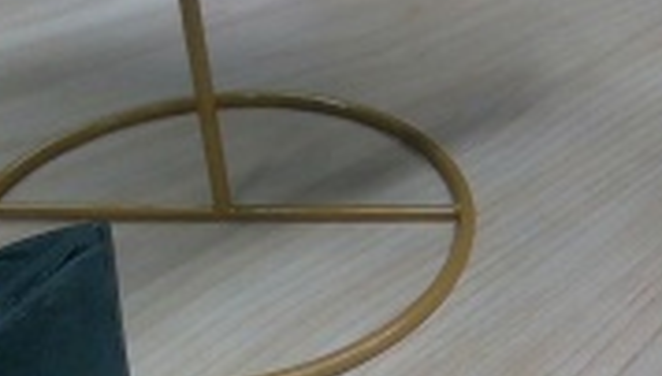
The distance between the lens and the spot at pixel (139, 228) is 26.2 centimetres.
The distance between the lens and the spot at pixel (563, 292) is 22.4 centimetres.
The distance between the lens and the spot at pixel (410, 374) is 20.2 centimetres.
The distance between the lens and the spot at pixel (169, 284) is 23.8 centimetres.
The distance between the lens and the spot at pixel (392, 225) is 25.6 centimetres.
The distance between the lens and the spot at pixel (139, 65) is 36.7 centimetres.
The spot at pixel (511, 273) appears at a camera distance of 23.3 centimetres.
